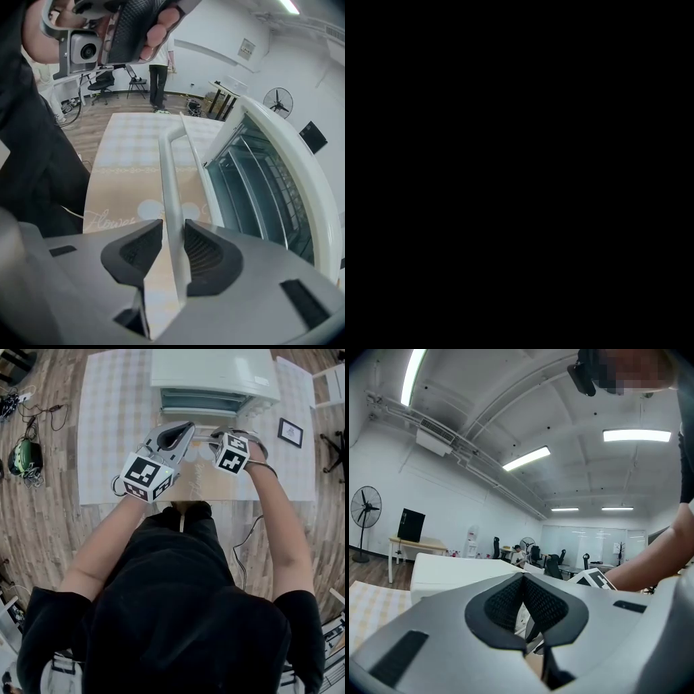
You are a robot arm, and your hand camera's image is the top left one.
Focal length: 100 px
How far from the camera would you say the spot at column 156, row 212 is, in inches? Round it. Depth: 11 in.
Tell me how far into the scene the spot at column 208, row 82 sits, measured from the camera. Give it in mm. I'd estimate 2233 mm.
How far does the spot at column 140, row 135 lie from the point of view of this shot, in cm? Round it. That's 41 cm.
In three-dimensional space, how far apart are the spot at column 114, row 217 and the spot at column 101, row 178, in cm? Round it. roughly 13 cm
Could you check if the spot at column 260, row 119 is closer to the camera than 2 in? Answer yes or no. no
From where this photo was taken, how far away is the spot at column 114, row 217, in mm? That's 245 mm.
